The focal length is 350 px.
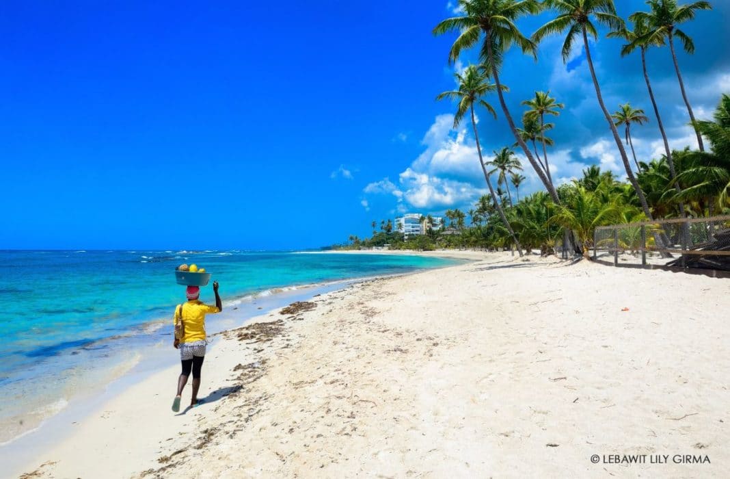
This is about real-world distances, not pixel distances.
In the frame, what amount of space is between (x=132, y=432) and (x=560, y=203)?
21103mm

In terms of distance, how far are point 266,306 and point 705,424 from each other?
15403 mm

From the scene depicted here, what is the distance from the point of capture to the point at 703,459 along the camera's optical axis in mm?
2867

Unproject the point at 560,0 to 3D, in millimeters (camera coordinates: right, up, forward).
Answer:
(10329, 12601, 18406)

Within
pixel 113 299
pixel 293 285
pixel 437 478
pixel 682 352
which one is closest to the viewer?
pixel 437 478

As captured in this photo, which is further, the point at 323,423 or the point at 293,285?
the point at 293,285

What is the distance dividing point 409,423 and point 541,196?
30.3 meters

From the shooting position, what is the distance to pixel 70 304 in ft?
60.0

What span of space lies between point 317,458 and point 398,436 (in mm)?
870

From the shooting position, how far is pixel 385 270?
39000 millimetres

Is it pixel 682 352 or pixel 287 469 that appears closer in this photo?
pixel 287 469

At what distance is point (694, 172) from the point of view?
52.1 ft

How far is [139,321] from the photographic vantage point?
13984 mm

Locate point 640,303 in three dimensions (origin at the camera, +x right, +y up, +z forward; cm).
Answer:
(611, -142, 775)

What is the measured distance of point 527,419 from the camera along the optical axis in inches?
146

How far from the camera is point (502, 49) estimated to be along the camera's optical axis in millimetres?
20500

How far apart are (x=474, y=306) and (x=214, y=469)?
7.71m

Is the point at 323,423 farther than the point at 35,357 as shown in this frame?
No

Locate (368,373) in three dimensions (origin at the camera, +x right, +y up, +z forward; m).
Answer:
(0.06, -2.20, 5.75)

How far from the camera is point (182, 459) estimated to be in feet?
13.1

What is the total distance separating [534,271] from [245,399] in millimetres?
14180

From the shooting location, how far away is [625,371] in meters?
4.54

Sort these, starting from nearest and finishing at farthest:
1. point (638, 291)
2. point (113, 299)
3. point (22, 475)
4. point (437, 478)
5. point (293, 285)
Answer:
point (437, 478), point (22, 475), point (638, 291), point (113, 299), point (293, 285)
